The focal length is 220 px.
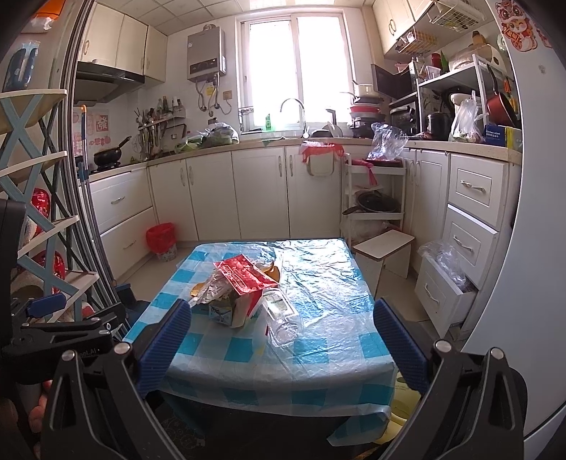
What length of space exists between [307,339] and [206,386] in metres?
0.191

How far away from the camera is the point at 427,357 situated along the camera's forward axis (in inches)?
2.48

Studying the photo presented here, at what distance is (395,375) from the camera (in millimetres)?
252

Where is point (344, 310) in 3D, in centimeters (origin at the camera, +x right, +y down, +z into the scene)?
(12.1, 15.8, 40.4)

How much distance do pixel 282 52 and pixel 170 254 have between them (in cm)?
211.0

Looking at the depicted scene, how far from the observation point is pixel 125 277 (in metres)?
1.270

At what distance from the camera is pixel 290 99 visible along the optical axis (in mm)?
1772

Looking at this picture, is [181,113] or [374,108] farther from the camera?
[181,113]

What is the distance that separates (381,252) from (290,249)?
53.3cm

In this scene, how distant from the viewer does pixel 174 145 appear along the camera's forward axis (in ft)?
5.932

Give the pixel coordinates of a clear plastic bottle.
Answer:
(282, 317)

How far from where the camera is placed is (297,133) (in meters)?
1.825

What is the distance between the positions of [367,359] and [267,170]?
4.455 feet

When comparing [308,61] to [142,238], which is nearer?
[142,238]

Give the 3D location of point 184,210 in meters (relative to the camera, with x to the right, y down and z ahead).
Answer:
(-0.775, -0.162, 1.631)

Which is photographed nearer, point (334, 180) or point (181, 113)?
point (334, 180)

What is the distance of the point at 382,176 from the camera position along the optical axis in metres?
1.373

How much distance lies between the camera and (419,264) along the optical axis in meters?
1.043
